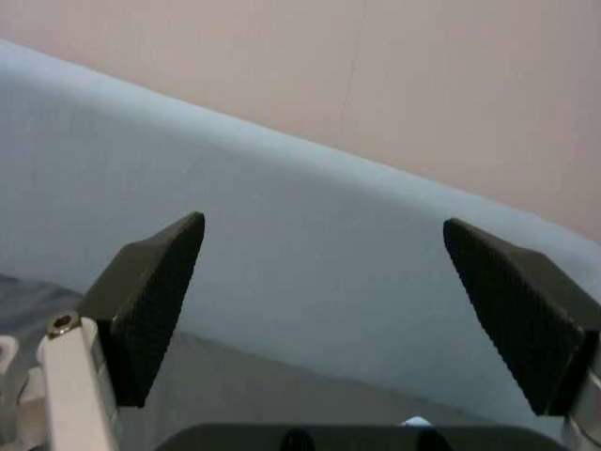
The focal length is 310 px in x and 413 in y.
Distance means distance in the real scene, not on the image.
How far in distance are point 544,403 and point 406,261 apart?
47.8 centimetres

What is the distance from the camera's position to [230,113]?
0.618 meters

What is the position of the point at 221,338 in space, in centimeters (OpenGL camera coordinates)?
(-15.6, -17.2, -63.2)

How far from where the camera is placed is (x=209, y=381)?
1.800 feet

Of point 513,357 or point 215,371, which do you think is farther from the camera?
point 215,371

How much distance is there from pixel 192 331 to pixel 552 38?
0.775 metres

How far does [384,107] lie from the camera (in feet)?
1.905

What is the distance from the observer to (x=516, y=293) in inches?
3.27

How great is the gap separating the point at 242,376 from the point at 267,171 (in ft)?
0.949

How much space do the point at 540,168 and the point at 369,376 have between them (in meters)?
0.447

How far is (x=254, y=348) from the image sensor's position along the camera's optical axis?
2.059 ft

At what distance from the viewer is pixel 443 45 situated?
21.21 inches

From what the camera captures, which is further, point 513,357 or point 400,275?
point 400,275

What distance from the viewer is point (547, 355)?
72 millimetres

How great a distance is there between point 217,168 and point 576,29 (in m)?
0.632

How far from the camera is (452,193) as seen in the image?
52.9 centimetres

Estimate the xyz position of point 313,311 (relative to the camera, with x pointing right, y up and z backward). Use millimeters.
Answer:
(31, -120, -586)

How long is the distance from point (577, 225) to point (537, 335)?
28.96 inches

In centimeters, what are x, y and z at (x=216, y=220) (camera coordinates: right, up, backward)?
(-14.8, 1.0, -56.3)

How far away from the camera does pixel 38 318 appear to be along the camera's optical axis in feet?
1.813

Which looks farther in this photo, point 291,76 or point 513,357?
point 291,76
